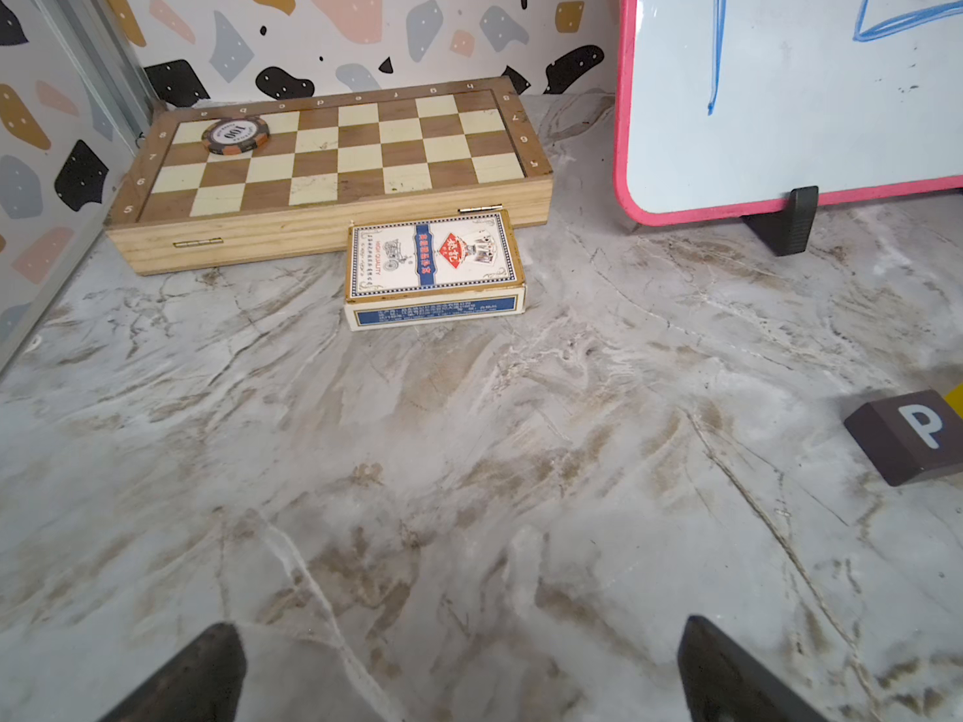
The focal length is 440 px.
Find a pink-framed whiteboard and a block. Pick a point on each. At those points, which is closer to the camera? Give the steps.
Pink-framed whiteboard: pixel (831, 115), depth ≈ 21.5 cm
Block: pixel (909, 431), depth ≈ 16.8 cm
Depths: 16.8 < 21.5
Closer to the camera: block
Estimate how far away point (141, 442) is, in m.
0.194
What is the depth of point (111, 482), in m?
0.185
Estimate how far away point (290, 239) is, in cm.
24.6
